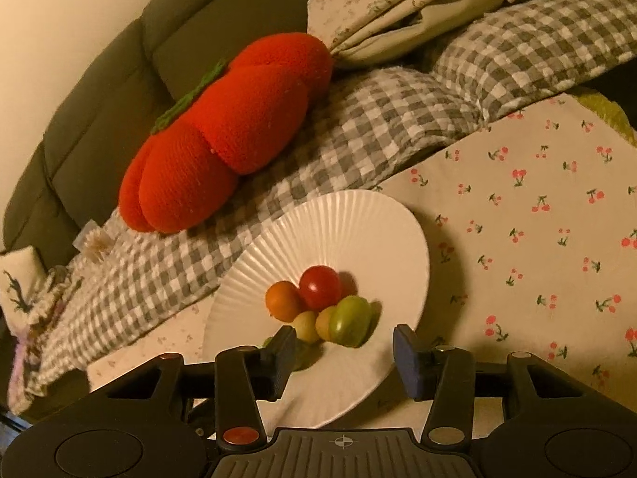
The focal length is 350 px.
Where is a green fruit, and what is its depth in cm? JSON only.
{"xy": [348, 326], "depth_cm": 22.6}
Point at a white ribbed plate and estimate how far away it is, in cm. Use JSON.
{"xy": [366, 235], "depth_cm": 28.3}
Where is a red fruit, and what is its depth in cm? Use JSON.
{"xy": [186, 182], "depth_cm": 33.9}
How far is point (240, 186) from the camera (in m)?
0.404
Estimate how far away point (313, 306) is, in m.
0.268
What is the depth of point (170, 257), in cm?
41.7
